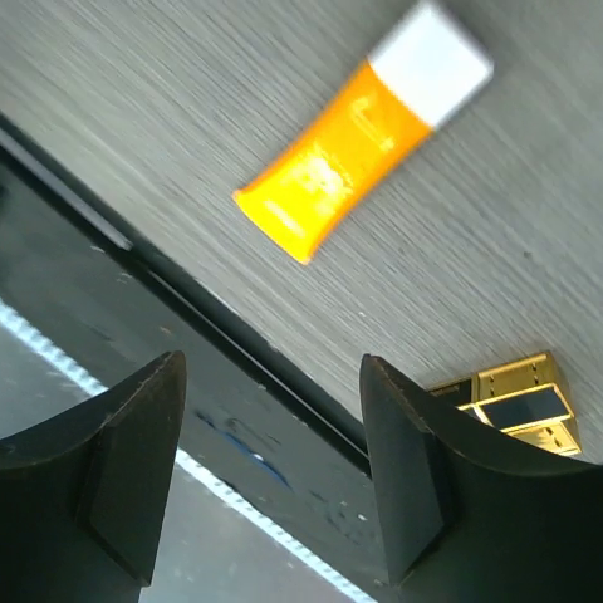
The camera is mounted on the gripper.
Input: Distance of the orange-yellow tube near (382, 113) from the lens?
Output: 7.0 inches.
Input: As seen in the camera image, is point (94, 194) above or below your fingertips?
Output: Above.
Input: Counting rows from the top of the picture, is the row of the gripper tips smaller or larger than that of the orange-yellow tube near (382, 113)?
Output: Larger.
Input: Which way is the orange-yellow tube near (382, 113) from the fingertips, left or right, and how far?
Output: Right 1.6 inches.
